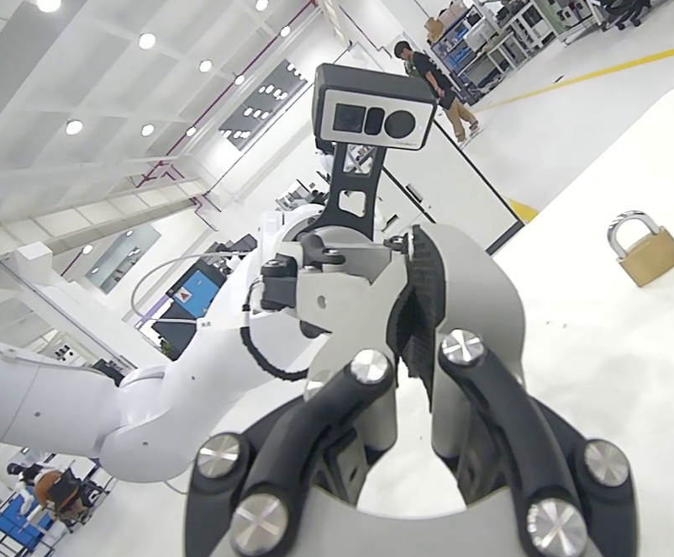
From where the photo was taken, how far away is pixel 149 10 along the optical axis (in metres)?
4.062

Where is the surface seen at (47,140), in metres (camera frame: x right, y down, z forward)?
(-3.109, -1.492, 4.426)

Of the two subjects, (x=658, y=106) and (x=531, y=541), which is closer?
(x=531, y=541)

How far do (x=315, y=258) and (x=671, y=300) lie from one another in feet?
0.882

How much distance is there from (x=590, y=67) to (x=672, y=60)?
132.8 centimetres

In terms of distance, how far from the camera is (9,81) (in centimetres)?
352.3

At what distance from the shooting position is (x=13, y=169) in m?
4.362

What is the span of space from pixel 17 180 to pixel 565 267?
18.091 ft

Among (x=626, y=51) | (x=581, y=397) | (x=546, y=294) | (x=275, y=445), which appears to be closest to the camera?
(x=275, y=445)

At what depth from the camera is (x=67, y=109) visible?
4.295 meters

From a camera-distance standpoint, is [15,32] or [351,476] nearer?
[351,476]

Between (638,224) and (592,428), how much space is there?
0.217 metres

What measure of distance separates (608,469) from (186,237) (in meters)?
6.152

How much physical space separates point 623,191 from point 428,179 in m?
1.603

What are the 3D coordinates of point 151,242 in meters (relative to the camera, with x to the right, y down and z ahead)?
(-2.541, -0.527, 5.788)

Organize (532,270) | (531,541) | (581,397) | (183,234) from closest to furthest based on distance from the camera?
1. (531,541)
2. (581,397)
3. (532,270)
4. (183,234)

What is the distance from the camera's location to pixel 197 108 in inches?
232.09

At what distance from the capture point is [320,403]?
8.1 centimetres

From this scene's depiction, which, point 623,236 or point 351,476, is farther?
point 623,236

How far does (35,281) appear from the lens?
175.00 inches

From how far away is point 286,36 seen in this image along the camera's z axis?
5.749 m

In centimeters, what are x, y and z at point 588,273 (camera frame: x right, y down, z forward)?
(24.9, -0.6, 36.8)

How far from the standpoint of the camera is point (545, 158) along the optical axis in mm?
2486
